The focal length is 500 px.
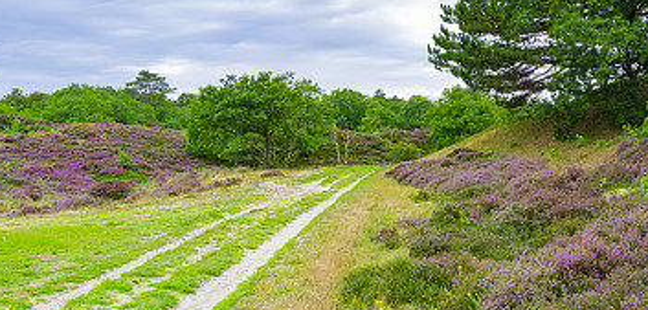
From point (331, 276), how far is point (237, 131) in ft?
134

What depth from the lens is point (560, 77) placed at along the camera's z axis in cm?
3066

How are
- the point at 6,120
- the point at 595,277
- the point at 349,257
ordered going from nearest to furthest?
the point at 595,277 → the point at 349,257 → the point at 6,120

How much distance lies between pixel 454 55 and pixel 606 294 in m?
30.0

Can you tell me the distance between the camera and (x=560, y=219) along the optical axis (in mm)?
12556

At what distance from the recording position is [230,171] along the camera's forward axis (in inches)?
1941

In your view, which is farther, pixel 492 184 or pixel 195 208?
pixel 195 208

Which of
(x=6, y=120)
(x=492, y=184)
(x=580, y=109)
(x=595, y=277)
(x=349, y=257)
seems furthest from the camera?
(x=6, y=120)

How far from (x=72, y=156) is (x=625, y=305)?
50.0 m

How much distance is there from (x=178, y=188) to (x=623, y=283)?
110 feet

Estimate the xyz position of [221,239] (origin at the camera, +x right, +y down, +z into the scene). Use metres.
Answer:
(-3.50, 3.13, 18.50)

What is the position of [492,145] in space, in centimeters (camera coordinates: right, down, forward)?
(1397, -65, 3936)

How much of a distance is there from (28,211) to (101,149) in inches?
929

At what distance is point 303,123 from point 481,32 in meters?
24.9

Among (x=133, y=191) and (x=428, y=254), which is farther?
(x=133, y=191)

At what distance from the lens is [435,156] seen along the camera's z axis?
42.4 metres

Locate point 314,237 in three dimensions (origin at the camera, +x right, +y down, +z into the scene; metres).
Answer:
(-0.15, 2.98, 17.72)

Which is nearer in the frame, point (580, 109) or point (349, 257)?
point (349, 257)

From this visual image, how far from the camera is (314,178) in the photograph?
42782 mm

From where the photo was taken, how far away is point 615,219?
1053cm

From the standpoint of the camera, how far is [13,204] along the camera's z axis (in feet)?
104

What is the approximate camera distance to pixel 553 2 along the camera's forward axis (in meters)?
29.7

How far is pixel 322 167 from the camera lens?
56.8 meters
